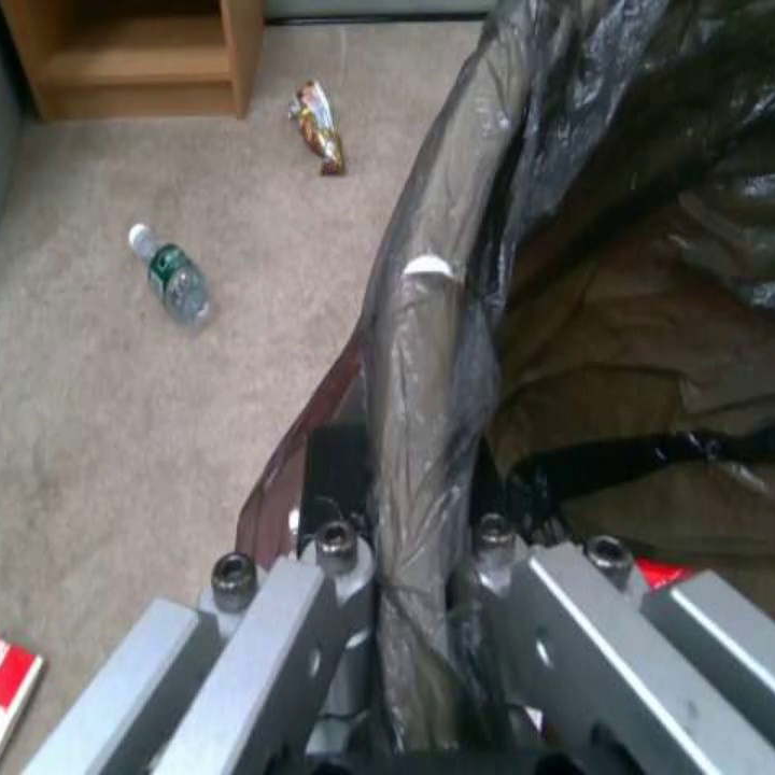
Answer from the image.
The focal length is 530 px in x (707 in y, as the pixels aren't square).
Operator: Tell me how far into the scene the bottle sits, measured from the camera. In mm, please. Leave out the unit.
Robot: 674
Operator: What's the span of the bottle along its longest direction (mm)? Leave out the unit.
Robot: 162
